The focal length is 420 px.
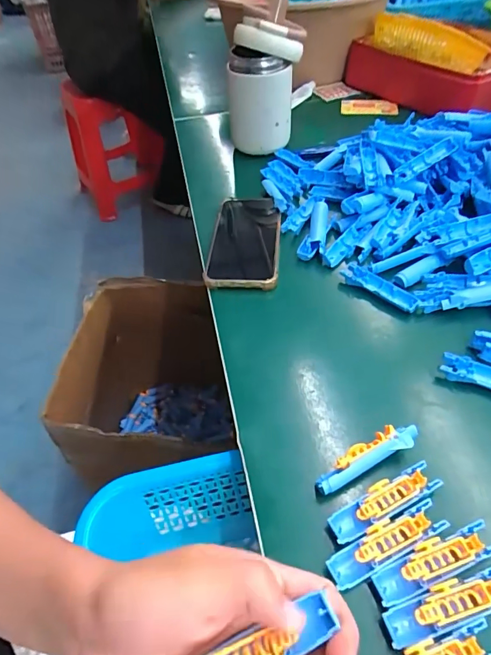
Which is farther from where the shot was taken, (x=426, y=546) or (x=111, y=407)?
(x=111, y=407)

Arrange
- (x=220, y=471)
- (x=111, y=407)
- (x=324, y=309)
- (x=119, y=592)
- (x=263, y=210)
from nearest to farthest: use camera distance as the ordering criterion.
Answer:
(x=119, y=592), (x=220, y=471), (x=324, y=309), (x=263, y=210), (x=111, y=407)

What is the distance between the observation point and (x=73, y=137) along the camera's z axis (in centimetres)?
191.9

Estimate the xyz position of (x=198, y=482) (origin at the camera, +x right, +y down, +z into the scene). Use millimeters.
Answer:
(-39, 127, 345)

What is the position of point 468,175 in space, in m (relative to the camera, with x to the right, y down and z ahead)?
(0.255, -0.173, 0.489)

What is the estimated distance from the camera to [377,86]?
80.3cm

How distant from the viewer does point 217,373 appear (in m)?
1.057

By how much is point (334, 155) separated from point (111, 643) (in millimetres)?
568

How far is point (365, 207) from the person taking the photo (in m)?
0.474

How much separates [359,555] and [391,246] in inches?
11.93

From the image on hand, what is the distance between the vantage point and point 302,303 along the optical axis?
1.352 ft

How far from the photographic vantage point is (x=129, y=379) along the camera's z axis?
42.56 inches

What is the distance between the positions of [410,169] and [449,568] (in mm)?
414

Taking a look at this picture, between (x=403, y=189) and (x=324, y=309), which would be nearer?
(x=324, y=309)

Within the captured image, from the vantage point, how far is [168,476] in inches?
13.19

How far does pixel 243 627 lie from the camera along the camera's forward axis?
189mm

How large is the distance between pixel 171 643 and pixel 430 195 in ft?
1.613

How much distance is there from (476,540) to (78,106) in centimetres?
203.4

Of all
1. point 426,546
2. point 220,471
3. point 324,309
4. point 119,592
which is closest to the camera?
point 119,592

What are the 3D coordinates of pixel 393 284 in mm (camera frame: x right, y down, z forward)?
(141, -40, 405)

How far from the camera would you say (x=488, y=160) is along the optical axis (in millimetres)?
492

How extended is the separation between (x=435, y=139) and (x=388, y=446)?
40.7 centimetres

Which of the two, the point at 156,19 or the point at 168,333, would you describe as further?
the point at 156,19
